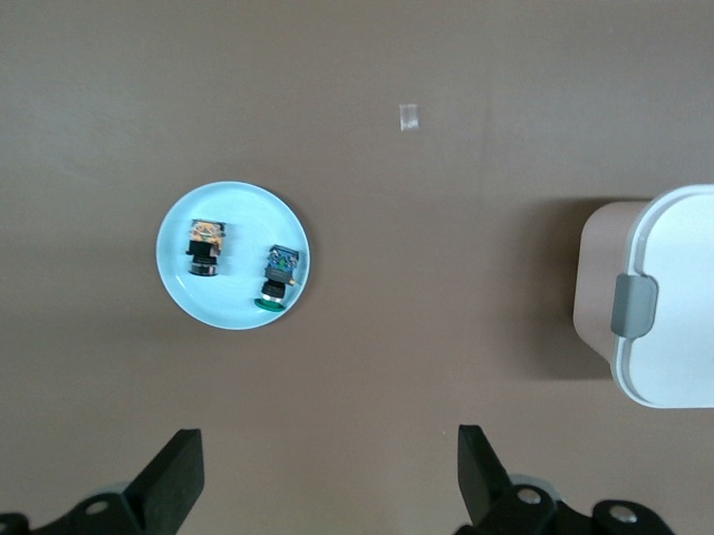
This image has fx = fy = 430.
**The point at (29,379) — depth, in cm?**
Roughly 56.2 cm from the viewpoint.

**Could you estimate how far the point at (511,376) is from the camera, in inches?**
23.6 in.

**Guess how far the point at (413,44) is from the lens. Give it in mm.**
It's 502 mm away.

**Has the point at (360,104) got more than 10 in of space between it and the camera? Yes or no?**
yes

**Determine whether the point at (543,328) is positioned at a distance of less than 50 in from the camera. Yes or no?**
yes

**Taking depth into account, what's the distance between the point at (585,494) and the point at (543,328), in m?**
Looks like 0.282 m.

